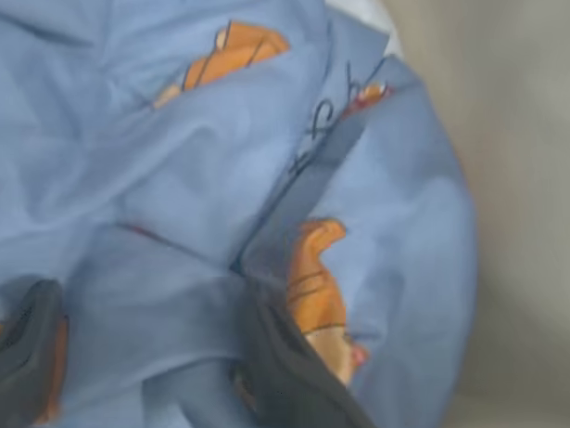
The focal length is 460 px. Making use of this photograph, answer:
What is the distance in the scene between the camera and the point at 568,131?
14.6 centimetres

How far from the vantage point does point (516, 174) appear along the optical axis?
0.517ft

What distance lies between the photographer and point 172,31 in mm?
124

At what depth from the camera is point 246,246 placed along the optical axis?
0.123 metres

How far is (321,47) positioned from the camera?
0.139 metres

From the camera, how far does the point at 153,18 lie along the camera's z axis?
12.2 cm

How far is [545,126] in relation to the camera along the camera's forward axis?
0.149 meters
